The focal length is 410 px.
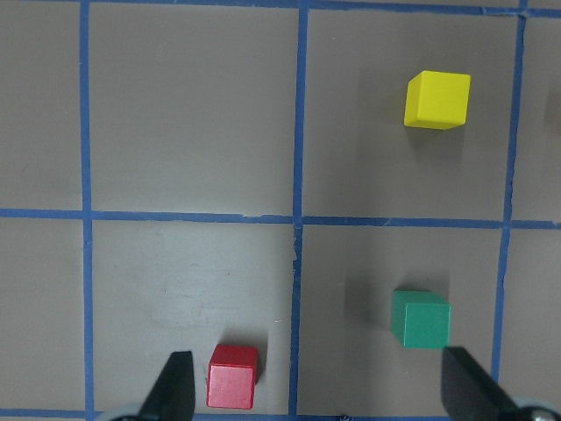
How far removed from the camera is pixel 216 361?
443 mm

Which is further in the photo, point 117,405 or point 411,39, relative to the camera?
point 117,405

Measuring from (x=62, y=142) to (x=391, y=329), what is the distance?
1.421 feet

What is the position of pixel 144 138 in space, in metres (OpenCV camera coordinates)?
(-0.159, -0.081, 0.459)

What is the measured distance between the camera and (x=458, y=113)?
16.22 inches

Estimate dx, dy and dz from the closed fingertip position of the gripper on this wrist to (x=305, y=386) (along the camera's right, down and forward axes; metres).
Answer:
(0.014, 0.153, 0.326)

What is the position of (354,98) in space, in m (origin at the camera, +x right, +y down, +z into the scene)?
(0.079, -0.125, 0.458)

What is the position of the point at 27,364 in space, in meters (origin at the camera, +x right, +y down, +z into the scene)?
(-0.305, 0.184, 0.479)

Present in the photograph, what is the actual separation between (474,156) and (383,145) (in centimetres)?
10.6

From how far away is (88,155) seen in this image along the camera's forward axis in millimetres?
460

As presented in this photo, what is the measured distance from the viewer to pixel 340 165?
0.464 m

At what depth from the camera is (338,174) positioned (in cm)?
46.5

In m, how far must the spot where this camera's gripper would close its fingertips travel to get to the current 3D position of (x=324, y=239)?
0.313

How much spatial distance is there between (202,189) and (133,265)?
0.120 meters

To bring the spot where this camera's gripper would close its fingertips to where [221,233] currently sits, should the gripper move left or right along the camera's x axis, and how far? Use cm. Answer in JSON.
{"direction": "left", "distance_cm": 8.5}

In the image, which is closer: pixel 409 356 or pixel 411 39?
pixel 411 39

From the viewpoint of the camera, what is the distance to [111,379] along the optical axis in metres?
0.482

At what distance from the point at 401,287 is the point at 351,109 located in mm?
215

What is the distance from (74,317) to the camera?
475 mm

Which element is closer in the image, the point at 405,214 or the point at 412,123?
the point at 412,123

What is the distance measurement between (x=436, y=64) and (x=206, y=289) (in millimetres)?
368

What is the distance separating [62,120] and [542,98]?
544 millimetres

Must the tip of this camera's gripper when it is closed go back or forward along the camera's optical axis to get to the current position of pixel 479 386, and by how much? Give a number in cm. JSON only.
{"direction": "back", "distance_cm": 4.3}

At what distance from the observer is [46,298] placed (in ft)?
1.552

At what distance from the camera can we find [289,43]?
452 mm
